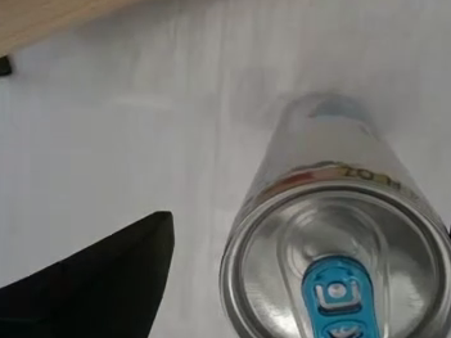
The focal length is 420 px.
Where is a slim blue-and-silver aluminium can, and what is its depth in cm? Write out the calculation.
Position in the image: (339, 274)
Opposite edges: (230, 319), (418, 191)
Apparent span = √((418 − 230)² + (319 − 191)²) = 227 px
Real span ≈ 5.3 cm
Distance from the camera = focal length × real span ÷ apparent span = 420 × 5.3 ÷ 227 = 9.8 cm
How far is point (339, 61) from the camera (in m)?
0.21
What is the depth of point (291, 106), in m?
0.22
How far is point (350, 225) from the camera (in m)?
0.09
